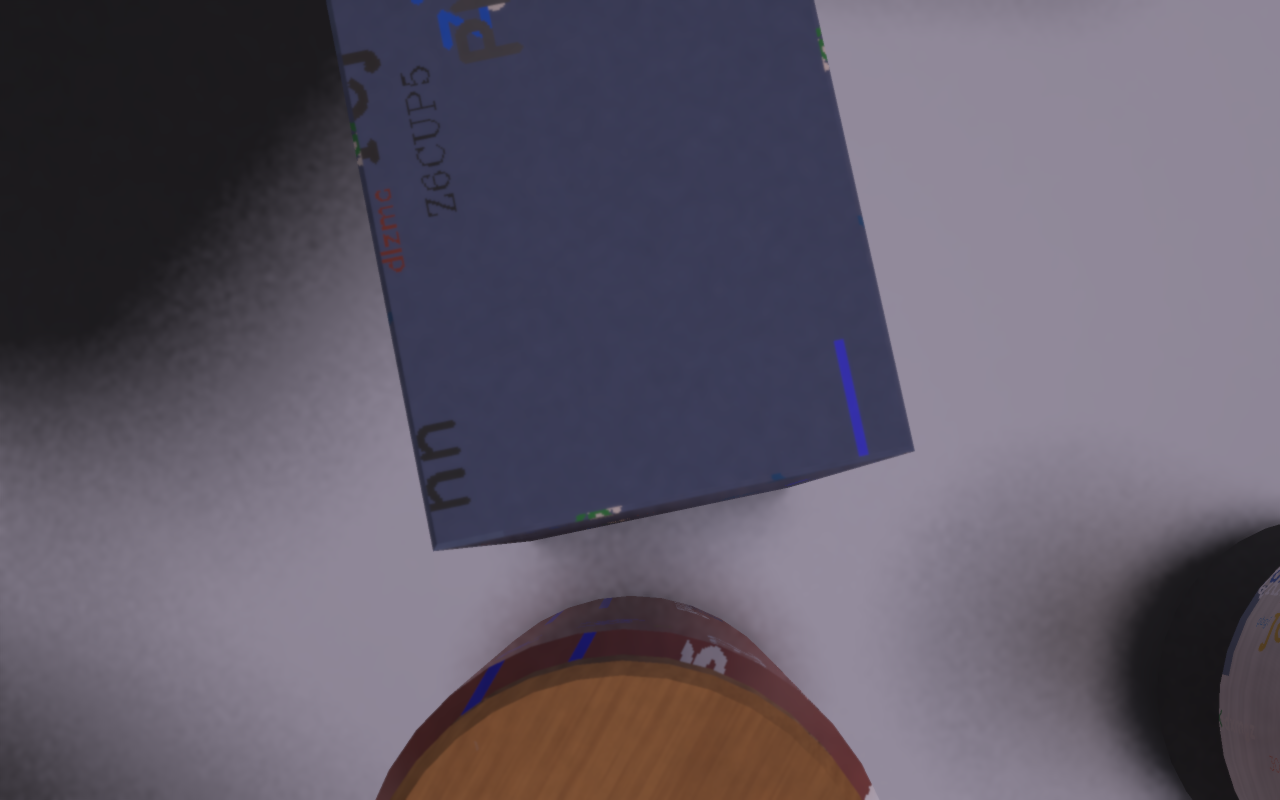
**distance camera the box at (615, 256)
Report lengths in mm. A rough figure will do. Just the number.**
202

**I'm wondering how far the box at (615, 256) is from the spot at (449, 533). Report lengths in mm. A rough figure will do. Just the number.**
43

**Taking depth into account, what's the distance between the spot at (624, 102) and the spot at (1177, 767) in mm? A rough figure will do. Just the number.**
245

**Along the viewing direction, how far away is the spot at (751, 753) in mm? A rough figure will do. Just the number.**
222

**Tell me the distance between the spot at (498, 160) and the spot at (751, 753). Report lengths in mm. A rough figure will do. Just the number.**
94

